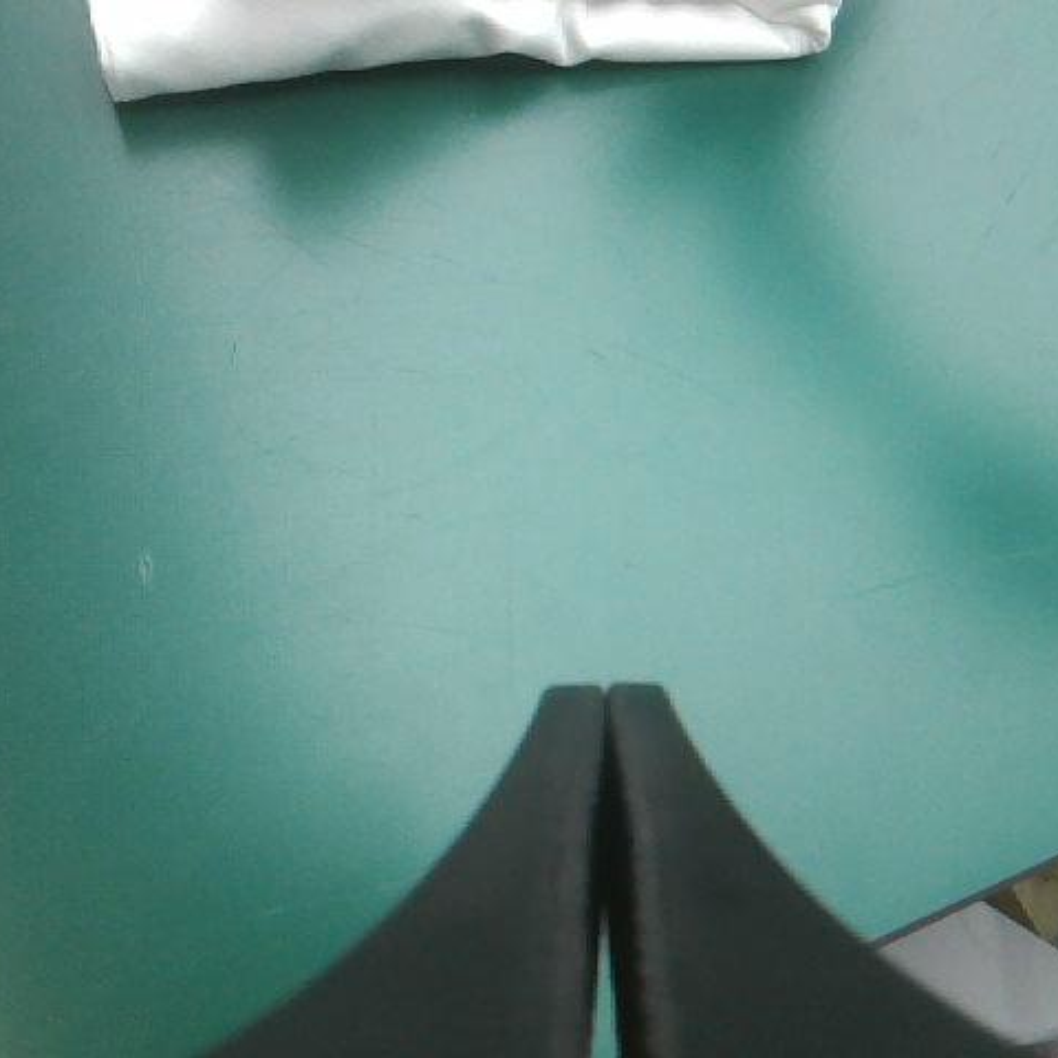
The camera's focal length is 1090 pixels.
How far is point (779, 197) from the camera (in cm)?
39.5
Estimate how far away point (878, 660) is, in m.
0.348
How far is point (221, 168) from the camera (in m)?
0.351
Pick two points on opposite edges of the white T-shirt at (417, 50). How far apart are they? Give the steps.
Real size ≈ 25.2 cm
Endpoints: (100, 50), (823, 50)
Size in the image = 823 − 100 = 723 px
